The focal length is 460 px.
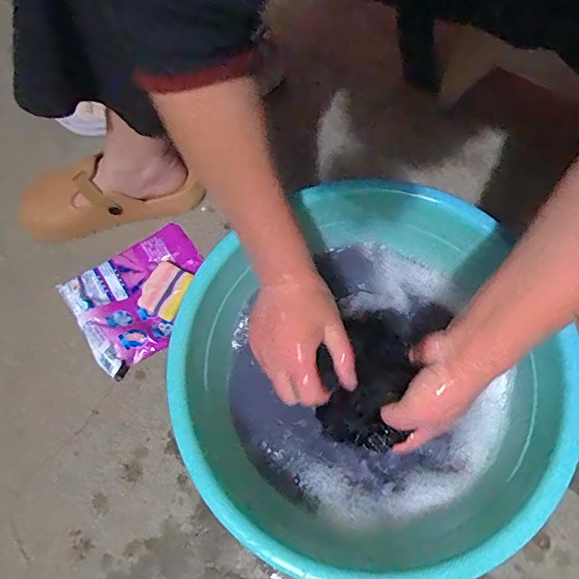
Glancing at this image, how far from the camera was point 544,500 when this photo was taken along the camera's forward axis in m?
0.38

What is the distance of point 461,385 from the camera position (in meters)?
0.38

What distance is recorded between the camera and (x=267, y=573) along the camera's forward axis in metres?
0.51

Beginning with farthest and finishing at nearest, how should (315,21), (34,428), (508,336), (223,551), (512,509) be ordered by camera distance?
(315,21) > (34,428) > (223,551) > (512,509) > (508,336)

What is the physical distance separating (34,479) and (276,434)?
30.3 centimetres

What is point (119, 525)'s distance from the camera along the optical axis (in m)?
0.53

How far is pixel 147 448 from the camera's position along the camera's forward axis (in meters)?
0.56

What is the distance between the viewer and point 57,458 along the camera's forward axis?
21.97 inches

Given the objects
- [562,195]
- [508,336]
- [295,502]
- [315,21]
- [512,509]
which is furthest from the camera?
[315,21]

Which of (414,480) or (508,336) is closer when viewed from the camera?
(508,336)

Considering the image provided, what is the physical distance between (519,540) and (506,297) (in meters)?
0.20

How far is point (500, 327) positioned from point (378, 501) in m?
0.23

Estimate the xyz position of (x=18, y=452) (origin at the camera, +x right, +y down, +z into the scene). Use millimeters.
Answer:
(-330, 198, 560)

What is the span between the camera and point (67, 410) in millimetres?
582

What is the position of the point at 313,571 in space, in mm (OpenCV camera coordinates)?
(19, 229, 371)

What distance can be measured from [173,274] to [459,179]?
1.383 feet

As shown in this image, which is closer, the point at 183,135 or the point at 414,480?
the point at 183,135

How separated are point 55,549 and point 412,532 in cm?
39.8

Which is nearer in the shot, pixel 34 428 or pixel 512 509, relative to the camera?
pixel 512 509

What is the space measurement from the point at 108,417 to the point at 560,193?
53.8cm

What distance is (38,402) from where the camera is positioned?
1.924ft

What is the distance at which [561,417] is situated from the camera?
0.41 m

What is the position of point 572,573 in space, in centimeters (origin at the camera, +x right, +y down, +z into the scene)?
(30.1, 30.2, 48.6)
